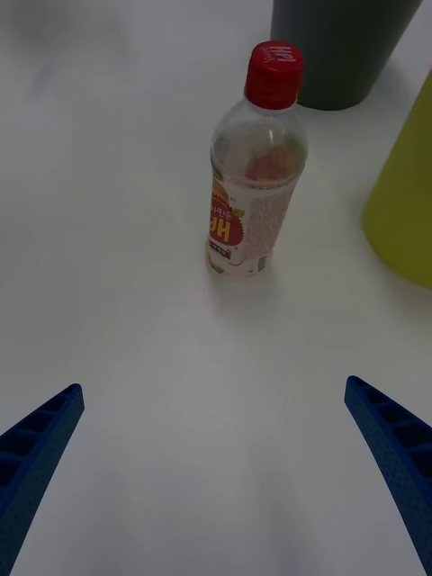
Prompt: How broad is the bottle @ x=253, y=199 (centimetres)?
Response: Just about 6.4 centimetres.

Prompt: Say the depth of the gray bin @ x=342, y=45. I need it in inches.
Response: It's about 16.3 inches away.

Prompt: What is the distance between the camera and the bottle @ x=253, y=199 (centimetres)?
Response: Looks like 24.7 centimetres.

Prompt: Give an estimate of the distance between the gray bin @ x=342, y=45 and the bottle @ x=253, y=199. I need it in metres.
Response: approx 0.308 metres

